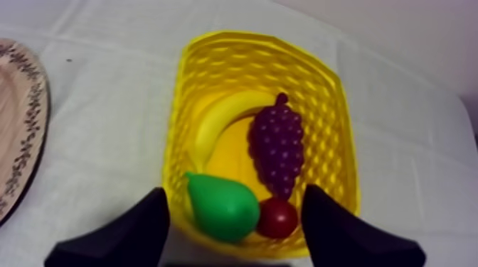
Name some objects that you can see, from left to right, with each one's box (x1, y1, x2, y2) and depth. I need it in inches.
1. patterned round plate: [0, 39, 49, 226], 10.4 in
2. yellow plastic basket: [163, 31, 360, 259], 11.8 in
3. green toy pear: [185, 172, 260, 243], 7.9 in
4. yellow toy banana: [187, 90, 275, 173], 12.0 in
5. purple toy grape bunch: [250, 93, 304, 200], 12.1 in
6. red toy apple: [257, 197, 298, 239], 10.9 in

